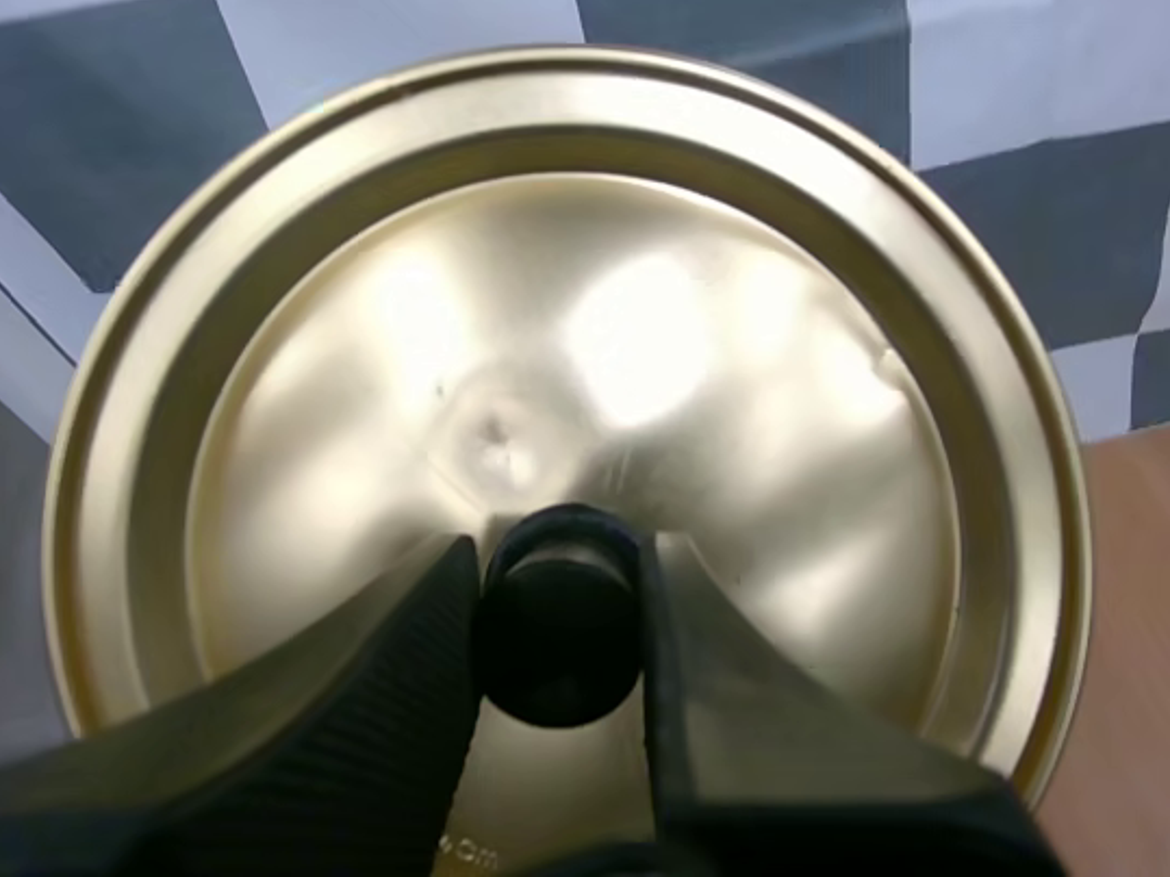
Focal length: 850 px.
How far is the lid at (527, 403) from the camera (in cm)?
14.0
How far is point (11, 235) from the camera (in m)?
0.43
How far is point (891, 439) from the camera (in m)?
0.15
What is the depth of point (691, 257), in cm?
15.0
